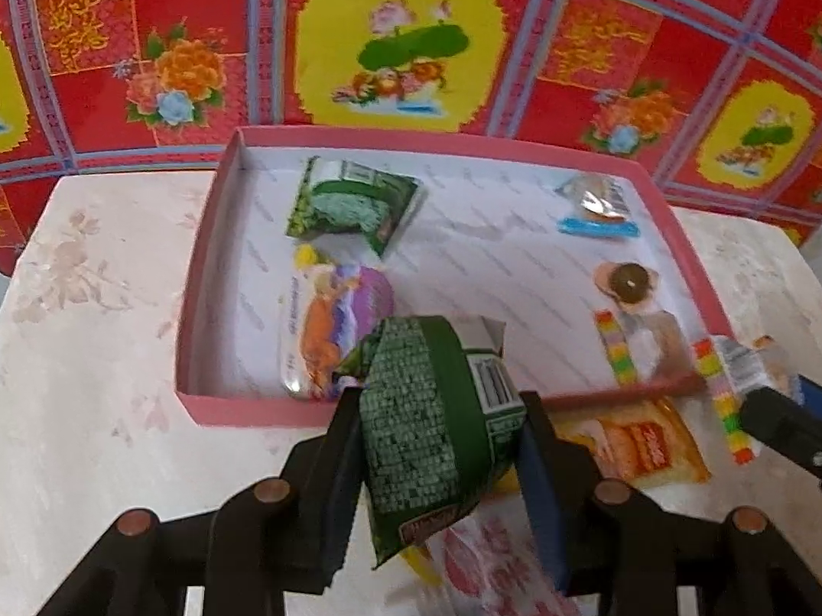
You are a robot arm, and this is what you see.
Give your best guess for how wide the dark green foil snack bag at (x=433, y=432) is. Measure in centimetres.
3.7 cm
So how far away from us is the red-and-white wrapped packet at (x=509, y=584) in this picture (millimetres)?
135 mm
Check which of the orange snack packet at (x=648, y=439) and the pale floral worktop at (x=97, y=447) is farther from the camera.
The orange snack packet
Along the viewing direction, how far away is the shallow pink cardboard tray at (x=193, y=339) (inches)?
7.1 in
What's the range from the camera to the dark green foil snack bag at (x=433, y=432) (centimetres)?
10.1 cm
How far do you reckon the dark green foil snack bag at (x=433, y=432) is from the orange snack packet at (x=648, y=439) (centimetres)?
14.2 cm
